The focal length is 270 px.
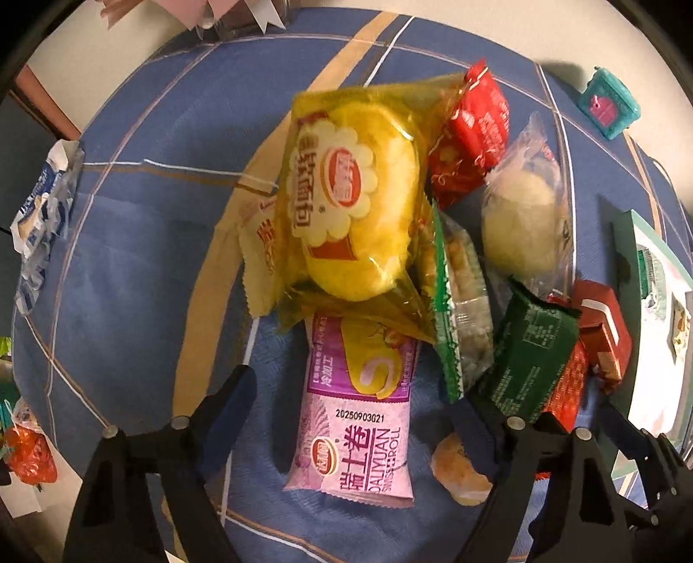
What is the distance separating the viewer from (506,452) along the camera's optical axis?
6.0 cm

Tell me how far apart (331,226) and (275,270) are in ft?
0.13

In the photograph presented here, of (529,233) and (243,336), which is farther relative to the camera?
(243,336)

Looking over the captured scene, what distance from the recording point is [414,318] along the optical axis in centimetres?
8.7

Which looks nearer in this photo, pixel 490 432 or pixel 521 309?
pixel 490 432

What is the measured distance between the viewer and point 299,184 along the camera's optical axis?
81mm

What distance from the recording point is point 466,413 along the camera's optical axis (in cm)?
8.5

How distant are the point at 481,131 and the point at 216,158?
0.564 ft

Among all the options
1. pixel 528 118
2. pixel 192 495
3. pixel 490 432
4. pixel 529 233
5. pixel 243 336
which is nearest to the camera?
pixel 192 495

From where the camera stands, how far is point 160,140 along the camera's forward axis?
0.551 feet

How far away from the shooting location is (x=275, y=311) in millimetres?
139

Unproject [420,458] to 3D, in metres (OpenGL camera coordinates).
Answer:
(0.041, -0.089, -0.124)

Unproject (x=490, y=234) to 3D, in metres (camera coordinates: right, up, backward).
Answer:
(0.067, 0.029, -0.107)

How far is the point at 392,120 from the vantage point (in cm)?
7.3

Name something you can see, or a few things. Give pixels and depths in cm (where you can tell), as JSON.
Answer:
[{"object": "crumpled blue-white wrapper", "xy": [41, 216]}, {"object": "yellow cake pack", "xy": [351, 208], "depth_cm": 7.4}, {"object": "pink Swiss-roll pack", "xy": [359, 415], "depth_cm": 10.0}]

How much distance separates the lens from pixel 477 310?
0.08 m

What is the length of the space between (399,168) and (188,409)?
0.16 metres

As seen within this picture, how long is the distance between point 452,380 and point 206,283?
0.453 feet
